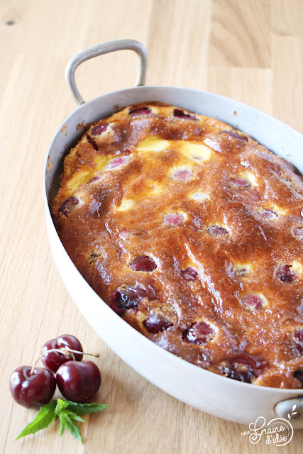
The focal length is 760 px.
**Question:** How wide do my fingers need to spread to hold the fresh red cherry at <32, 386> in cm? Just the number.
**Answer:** 2.6

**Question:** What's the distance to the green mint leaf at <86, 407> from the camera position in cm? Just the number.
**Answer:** 44.0

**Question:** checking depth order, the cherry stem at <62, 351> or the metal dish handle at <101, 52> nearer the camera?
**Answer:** cherry stem

